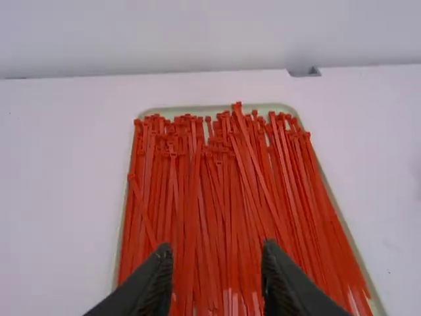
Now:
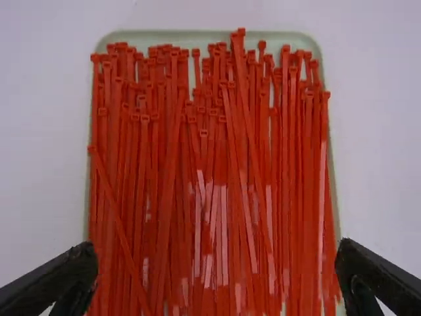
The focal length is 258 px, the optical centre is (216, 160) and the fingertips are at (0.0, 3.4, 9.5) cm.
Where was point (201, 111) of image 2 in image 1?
[215, 150]
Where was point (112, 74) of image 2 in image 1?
[149, 129]
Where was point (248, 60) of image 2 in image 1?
[247, 119]
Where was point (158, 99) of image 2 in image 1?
[182, 144]
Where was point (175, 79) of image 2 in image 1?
[194, 133]
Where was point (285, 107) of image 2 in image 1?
[279, 144]
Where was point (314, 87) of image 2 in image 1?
[297, 133]
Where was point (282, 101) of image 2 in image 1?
[275, 141]
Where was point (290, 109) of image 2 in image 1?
[283, 145]
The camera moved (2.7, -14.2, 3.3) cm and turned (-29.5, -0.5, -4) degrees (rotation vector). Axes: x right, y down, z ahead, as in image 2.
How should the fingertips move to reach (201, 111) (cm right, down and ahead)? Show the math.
In image 1: (215, 150)
Lens distortion: small
Corrected for the turn = (215, 150) rotated by (29.5, 0.5, 4) degrees = (223, 1)
Parallax in y = 1 − 111 = -110 px
Pixels from centre = 1 − 160 = -159 px
Depth = (focal length × move down − pixels from centre × move ahead) ÷ parallax = (258 × (-14.2) − (-159) × 3.3) ÷ (-110) = (-3663.6 − (-524.7)) ÷ (-110) = -3138.9 ÷ (-110) = 28.5 cm
Right of the camera = (x − centre x) × depth ÷ focal length = (201 − 216) × 28.5 ÷ 258 = -1.7 cm
Down from the camera = (y − centre y) × depth ÷ focal length = (111 − 160) × 28.5 ÷ 258 = -5.4 cm
From the fingertips = (right, down, depth) − fingertips = (-1.7, -5.4, 28.5) − (0.0, 3.4, 9.5) = (-1.7, -8.8, 19.0) cm
Would the fingertips close on that exact spot? no
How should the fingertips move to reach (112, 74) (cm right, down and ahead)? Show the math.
In image 1: (149, 129)
Lens distortion: small
Corrected for the turn = (149, 129) rotated by (29.5, 0.5, 4) degrees = (144, -36)
Parallax in y = -36 − 74 = -110 px
Pixels from centre = -36 − 160 = -196 px
Depth = (focal length × move down − pixels from centre × move ahead) ÷ parallax = (258 × (-14.2) − (-196) × 3.3) ÷ (-110) = (-3663.6 − (-646.8)) ÷ (-110) = -3016.8 ÷ (-110) = 27.4 cm
Right of the camera ≈ -11.1 cm
Down from the camera ≈ -9.3 cm
From the fingertips = (right, down, depth) − fingertips = (-11.1, -9.3, 27.4) − (0.0, 3.4, 9.5) = (-11.1, -12.7, 17.9) cm
Would the fingertips close on that exact spot? no
